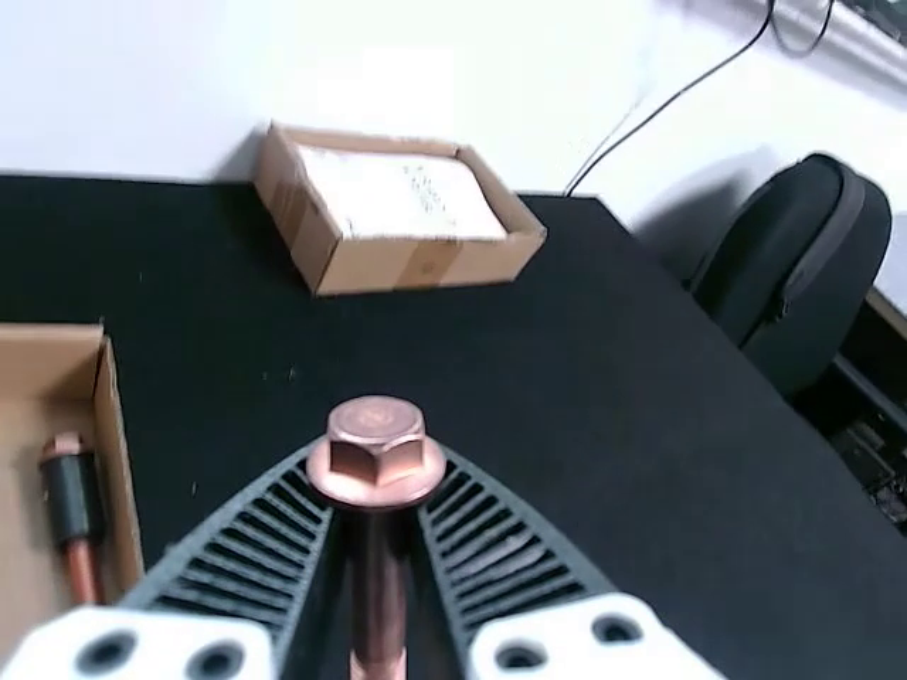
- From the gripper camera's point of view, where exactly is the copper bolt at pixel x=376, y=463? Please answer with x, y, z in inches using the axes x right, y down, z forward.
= [-0.5, 0.8, 4.0]
